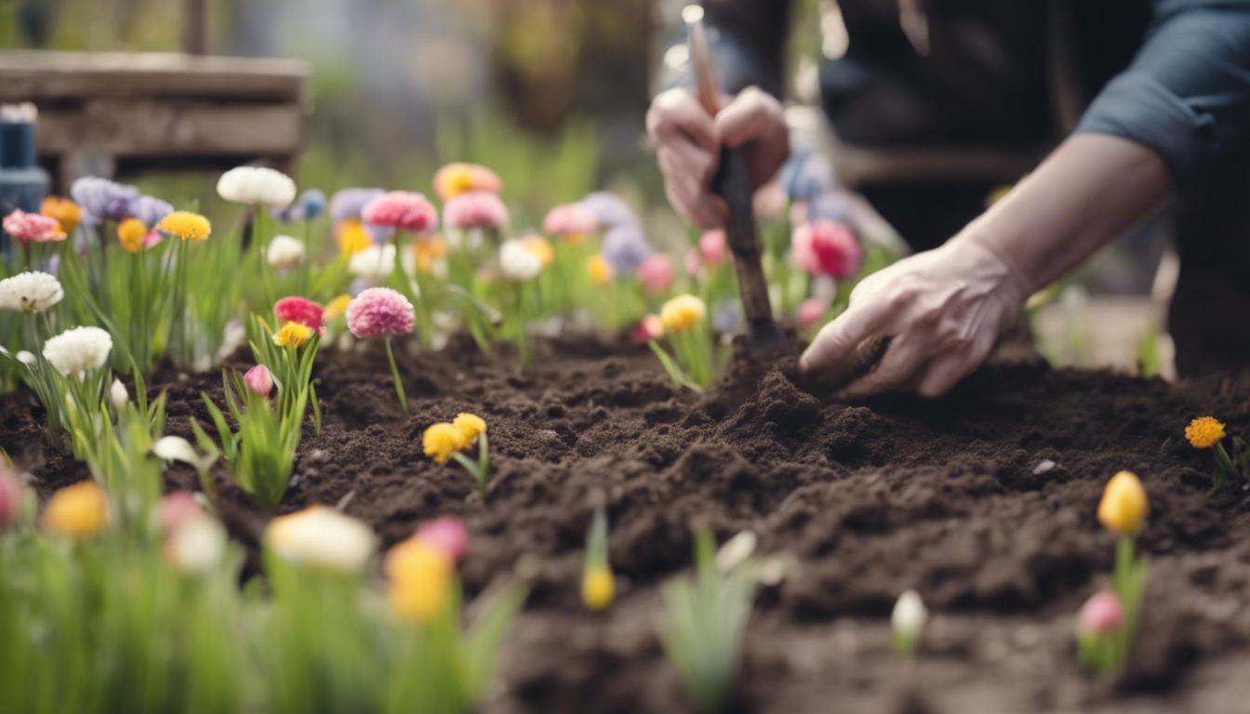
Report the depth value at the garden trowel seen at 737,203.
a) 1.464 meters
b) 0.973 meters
b) 0.973 meters

